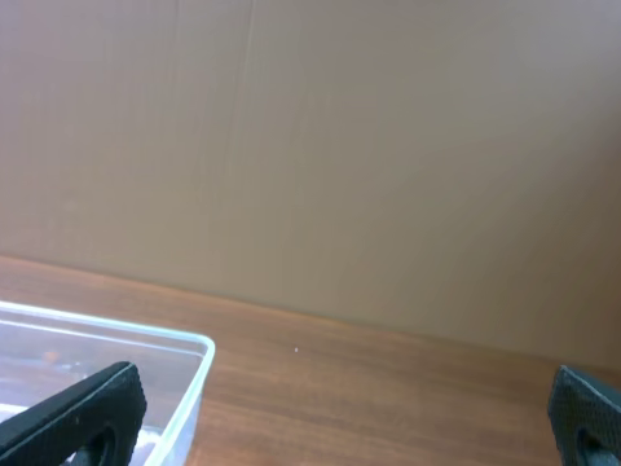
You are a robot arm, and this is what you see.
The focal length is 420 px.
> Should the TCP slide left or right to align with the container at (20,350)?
Going by the photo, left.
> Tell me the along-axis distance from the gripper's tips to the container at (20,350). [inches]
Looks like 8.1 inches.
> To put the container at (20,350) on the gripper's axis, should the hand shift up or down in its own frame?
It's down in the gripper's frame.
